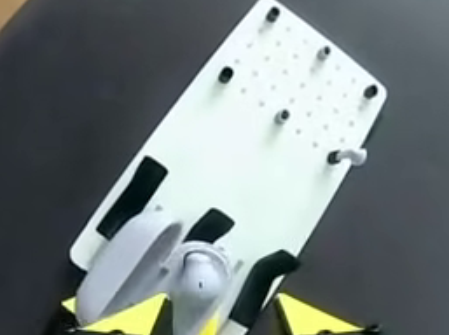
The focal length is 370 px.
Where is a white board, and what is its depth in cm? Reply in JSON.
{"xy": [248, 166], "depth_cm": 30.8}
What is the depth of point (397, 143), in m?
0.350
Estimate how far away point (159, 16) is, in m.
0.312
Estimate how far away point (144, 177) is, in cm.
26.2
